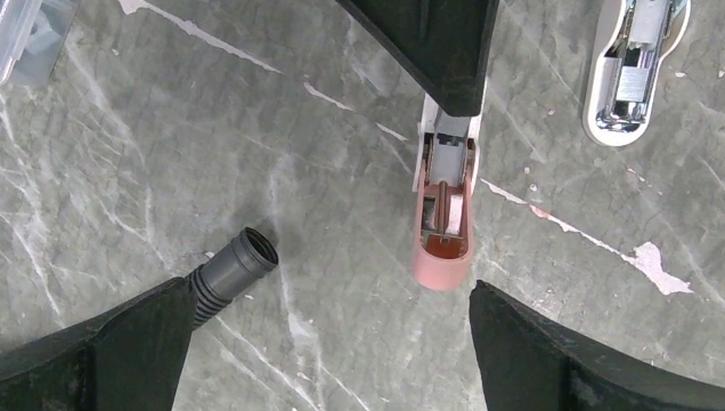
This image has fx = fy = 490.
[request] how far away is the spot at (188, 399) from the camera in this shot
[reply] approx. 26.9 centimeters
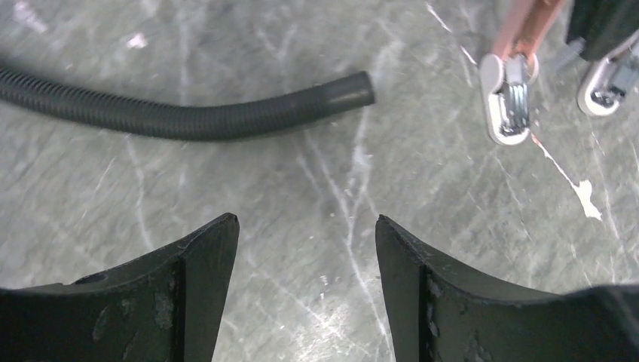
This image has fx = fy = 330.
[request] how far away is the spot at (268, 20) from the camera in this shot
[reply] approx. 23.8 centimeters
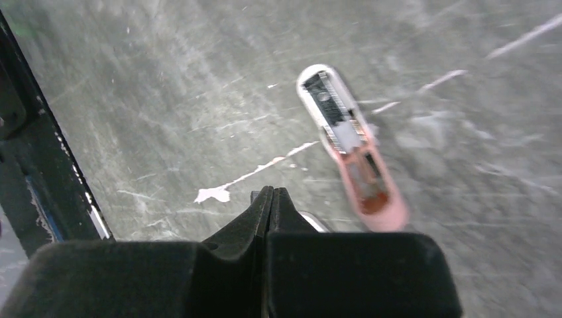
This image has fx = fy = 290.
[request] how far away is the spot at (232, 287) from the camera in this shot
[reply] approx. 5.0 centimeters
